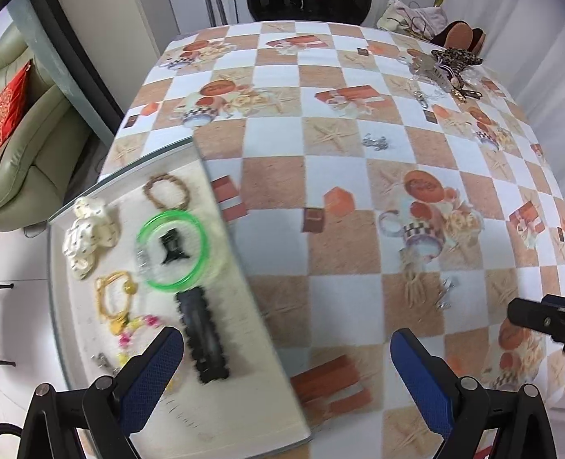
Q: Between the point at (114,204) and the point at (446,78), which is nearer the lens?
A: the point at (114,204)
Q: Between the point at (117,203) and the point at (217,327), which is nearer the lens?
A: the point at (217,327)
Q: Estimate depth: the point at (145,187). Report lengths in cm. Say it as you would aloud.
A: twenty-five centimetres
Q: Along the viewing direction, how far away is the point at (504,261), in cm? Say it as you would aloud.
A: twenty-two centimetres
